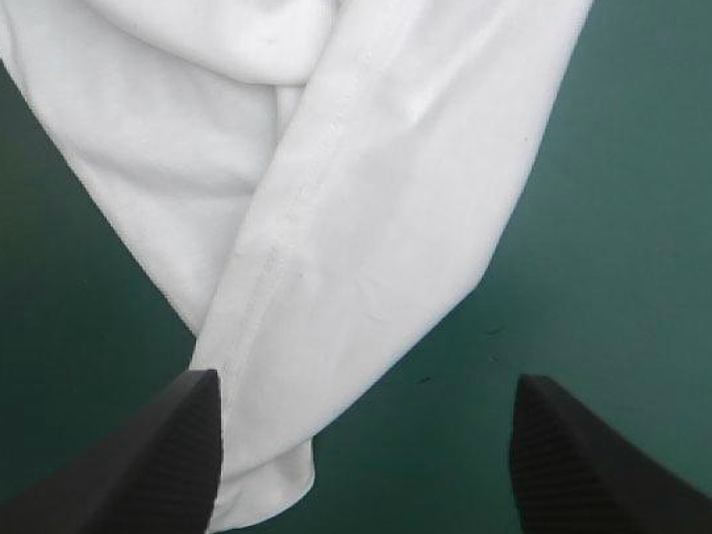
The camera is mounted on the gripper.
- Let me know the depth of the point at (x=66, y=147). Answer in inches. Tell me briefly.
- From the lens, the point at (x=66, y=147) is about 10.0 inches away.
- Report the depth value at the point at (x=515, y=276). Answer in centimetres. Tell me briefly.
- From the viewpoint of this photo, the point at (x=515, y=276) is 24.2 centimetres away.
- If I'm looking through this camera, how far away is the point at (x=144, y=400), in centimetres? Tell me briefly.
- The point at (x=144, y=400) is at a depth of 26.2 centimetres.
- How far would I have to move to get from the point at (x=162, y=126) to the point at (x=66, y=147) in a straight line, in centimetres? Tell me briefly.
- The point at (x=66, y=147) lies at a distance from the point at (x=162, y=126) of about 3.8 centimetres.
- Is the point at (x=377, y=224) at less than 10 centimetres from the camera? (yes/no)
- no
